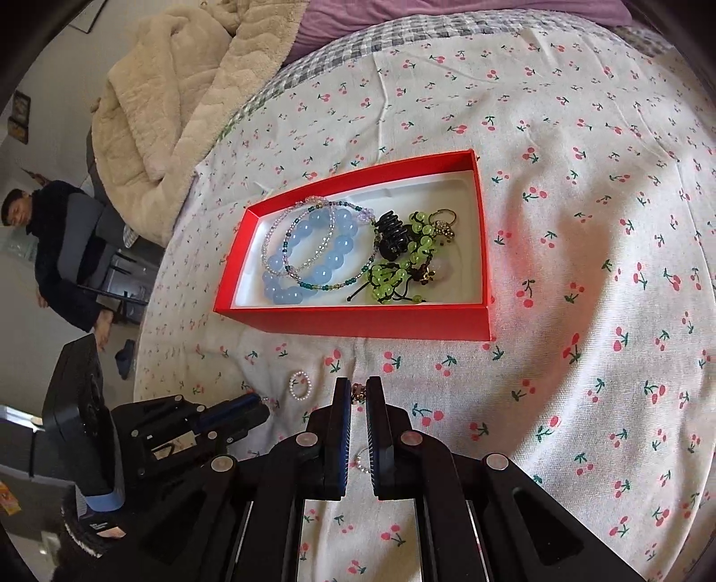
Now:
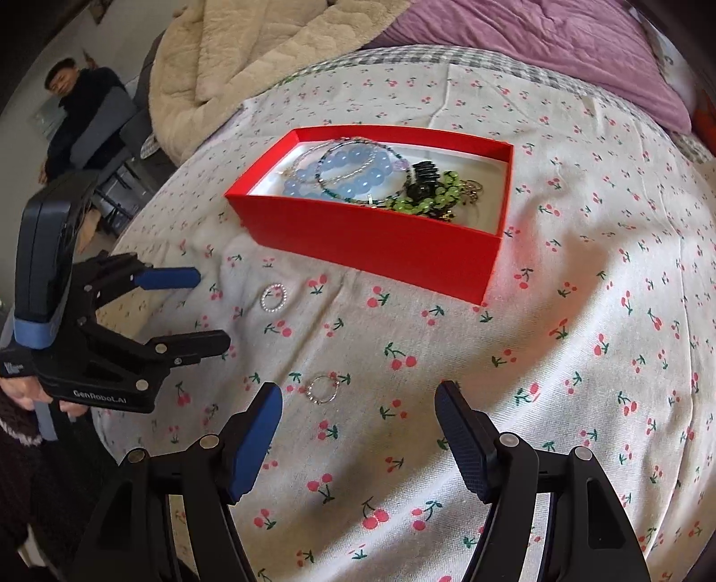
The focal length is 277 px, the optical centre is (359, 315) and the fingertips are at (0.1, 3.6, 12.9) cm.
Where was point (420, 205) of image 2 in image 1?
[398, 272]
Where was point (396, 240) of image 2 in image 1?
[385, 323]
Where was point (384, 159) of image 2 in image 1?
[345, 217]
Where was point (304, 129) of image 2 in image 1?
[258, 204]
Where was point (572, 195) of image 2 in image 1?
[553, 162]
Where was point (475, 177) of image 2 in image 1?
[443, 203]
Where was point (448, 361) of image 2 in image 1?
[472, 406]
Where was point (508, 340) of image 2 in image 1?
[524, 371]
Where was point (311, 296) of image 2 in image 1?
[332, 375]
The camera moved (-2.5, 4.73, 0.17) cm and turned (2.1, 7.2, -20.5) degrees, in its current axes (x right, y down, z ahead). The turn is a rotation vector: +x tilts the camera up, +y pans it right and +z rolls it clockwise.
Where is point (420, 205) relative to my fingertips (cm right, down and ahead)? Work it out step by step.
Same point in image 1: (398, 272)
Lens distortion: too large to triangulate
Depth by eye ≈ 13.5 cm
Right of the camera ≈ 3.2 cm
Down from the camera ≈ -5.8 cm
From the fingertips = (right, down, depth) - fingertips = (3.2, -5.8, 13.5) - (0.1, 3.6, 12.9) = (3.1, -9.4, 0.6) cm
Between the fingers? no
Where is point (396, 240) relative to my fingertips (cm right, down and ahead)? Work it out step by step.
Same point in image 1: (385, 323)
Lens distortion: small
With the camera's turn undone = (385, 323) rotated by (-2.1, -7.2, 20.5) degrees = (345, 335)
Parallax in y = 335 - 240 = 95 px
Pixels from centre = 335 - 315 = 20 px
Depth = (focal length · move down - pixels from centre · move ahead) / parallax = (277 · 4.73 - 20 · 0.17) / 95 = (1310.21 - 3.4) / 95 = 1306.81 / 95 = 13.8 cm
Right of the camera ≈ 1.9 cm
Down from the camera ≈ -3.9 cm
From the fingertips = (right, down, depth) - fingertips = (1.9, -3.9, 13.8) - (0.1, 3.6, 12.9) = (1.8, -7.5, 0.9) cm
Between the fingers? no
